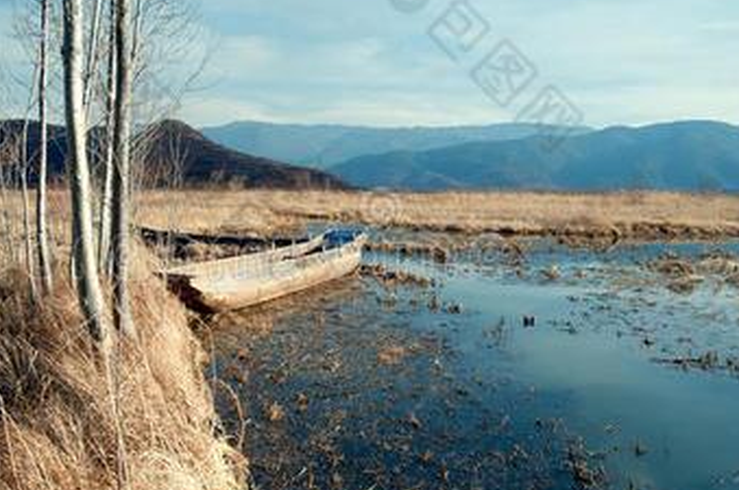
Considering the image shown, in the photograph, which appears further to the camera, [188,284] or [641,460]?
[188,284]

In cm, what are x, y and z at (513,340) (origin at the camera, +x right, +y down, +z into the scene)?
(265, 184, 1177)

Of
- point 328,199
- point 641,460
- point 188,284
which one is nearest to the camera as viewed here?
point 641,460

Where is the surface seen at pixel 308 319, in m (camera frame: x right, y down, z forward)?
(-1.43, 1.66, 12.86)

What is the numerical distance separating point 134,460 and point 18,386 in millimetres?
2204

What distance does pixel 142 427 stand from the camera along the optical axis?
4.30 meters

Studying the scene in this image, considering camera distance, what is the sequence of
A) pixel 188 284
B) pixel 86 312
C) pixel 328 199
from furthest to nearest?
pixel 328 199
pixel 188 284
pixel 86 312

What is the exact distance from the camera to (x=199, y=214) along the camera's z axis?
31869 mm

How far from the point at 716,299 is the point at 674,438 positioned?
1016 cm

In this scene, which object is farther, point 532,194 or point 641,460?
point 532,194

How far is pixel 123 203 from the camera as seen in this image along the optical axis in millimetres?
6634

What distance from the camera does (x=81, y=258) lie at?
5.52 meters

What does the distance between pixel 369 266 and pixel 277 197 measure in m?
32.4

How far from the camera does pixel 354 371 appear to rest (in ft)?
31.0

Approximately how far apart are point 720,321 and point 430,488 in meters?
10.8

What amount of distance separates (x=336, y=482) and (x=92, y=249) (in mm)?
3438

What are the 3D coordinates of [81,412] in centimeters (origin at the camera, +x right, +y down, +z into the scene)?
(-243, 142, 457)

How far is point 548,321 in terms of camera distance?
13.6 metres

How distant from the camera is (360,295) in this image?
1576cm

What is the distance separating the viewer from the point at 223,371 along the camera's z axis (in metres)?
9.12

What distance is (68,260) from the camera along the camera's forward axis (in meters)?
10.2

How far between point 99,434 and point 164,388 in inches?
62.8
